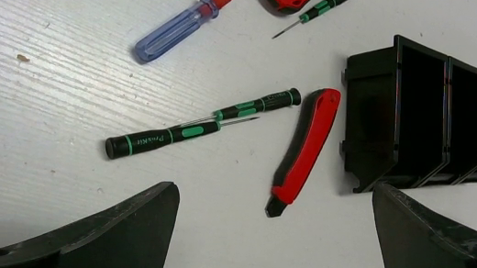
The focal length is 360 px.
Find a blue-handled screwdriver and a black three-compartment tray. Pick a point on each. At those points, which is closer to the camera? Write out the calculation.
Blue-handled screwdriver: pixel (188, 19), depth ≈ 30.3 cm
Black three-compartment tray: pixel (431, 116), depth ≈ 47.7 cm
Comparison: 30.3 < 47.7
Answer: blue-handled screwdriver
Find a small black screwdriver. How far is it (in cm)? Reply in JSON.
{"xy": [321, 8], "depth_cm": 41.2}
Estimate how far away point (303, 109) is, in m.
0.410
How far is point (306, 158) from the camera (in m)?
0.388
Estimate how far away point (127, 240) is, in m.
0.105
